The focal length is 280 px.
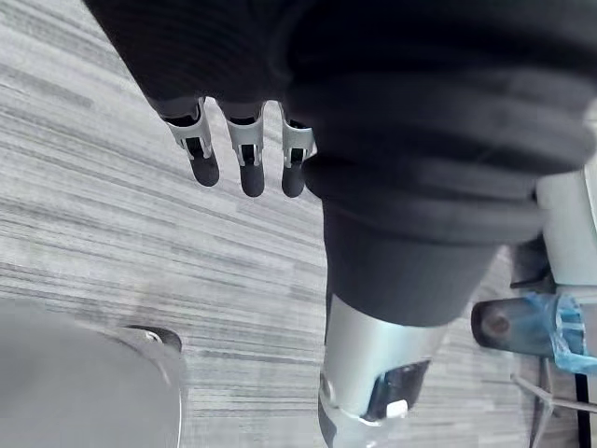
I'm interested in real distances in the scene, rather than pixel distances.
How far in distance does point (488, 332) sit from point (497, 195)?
47.42 inches

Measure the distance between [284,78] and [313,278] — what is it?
66.2 centimetres

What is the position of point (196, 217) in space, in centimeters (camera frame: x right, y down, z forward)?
(-22.4, -3.2, 57.8)

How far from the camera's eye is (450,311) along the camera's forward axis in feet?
0.257

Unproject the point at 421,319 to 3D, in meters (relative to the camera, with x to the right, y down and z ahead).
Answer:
(0.032, 0.024, 0.077)

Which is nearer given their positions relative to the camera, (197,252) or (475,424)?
(197,252)

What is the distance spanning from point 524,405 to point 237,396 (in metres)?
1.313

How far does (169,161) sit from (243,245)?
0.225 meters

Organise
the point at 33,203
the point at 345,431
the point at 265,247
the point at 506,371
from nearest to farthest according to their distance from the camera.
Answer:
the point at 345,431, the point at 33,203, the point at 265,247, the point at 506,371

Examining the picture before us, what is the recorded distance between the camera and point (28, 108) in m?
0.462

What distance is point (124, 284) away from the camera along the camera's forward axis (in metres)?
0.498

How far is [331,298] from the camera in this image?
8.8 cm

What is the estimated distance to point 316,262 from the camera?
71.9 cm

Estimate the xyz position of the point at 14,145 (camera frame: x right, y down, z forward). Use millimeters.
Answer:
(-468, -140, 447)

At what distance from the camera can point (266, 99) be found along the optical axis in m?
0.079

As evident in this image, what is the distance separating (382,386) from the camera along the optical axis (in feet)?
0.291

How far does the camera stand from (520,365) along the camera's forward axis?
47.78 inches

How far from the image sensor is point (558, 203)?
1100 millimetres

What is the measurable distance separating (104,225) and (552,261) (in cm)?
150.9

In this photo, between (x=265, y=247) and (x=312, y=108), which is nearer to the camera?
(x=312, y=108)

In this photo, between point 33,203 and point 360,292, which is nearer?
point 360,292

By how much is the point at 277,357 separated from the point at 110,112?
594 millimetres

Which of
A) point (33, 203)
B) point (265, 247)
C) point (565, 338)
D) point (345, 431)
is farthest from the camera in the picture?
point (565, 338)
